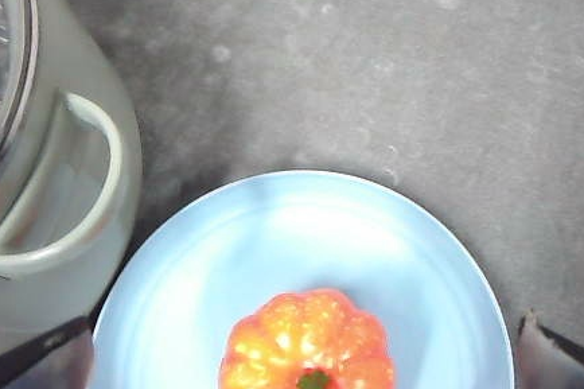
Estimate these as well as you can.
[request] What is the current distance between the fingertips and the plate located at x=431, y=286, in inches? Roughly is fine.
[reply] 8 inches
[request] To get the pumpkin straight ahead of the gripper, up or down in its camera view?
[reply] Down
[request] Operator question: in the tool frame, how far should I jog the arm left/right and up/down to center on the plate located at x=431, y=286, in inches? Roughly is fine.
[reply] Right 3 inches; down 3 inches
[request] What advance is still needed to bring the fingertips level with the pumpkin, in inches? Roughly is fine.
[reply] 4 inches
